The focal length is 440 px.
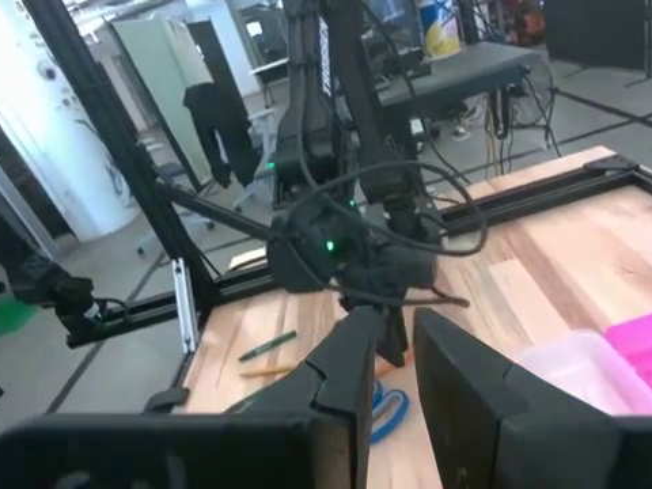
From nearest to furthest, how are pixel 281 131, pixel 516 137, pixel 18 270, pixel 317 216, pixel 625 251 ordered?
pixel 317 216 → pixel 281 131 → pixel 625 251 → pixel 18 270 → pixel 516 137

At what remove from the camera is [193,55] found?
146.72 inches

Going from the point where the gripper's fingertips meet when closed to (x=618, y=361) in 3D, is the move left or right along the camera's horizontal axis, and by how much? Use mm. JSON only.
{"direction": "right", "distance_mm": 249}

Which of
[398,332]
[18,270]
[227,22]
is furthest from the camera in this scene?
[227,22]

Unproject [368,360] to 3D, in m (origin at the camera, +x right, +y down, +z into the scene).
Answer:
(0.008, 0.021, 0.079)

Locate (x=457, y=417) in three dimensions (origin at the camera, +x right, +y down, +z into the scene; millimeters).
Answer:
(22, 29, 73)

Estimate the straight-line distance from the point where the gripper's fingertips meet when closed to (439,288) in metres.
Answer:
0.522

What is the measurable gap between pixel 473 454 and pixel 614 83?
15.012ft

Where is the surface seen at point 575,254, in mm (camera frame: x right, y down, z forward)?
(333, 14, 567)

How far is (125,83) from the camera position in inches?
146.20

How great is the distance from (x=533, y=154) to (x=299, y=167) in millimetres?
2915

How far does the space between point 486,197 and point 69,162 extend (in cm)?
422.4

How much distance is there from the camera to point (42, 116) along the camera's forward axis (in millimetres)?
3869

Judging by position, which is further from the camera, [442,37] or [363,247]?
[442,37]

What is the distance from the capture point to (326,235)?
1.283 ft

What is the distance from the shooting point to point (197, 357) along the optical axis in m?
0.665

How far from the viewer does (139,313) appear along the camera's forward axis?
830mm

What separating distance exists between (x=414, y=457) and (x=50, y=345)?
3275mm

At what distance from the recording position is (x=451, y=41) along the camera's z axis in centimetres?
135.8

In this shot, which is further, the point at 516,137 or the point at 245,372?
the point at 516,137

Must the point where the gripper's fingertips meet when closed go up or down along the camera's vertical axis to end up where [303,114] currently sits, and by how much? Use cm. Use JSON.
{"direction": "up", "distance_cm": 14.7}

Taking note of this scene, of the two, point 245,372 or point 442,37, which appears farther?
point 442,37

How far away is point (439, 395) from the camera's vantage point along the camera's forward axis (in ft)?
0.267

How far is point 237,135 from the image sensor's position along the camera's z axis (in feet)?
11.620

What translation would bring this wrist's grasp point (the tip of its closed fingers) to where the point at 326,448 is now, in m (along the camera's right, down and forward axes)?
(-0.017, -0.002, -0.072)

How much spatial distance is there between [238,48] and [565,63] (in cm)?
339.4

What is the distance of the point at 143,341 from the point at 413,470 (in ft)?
8.400
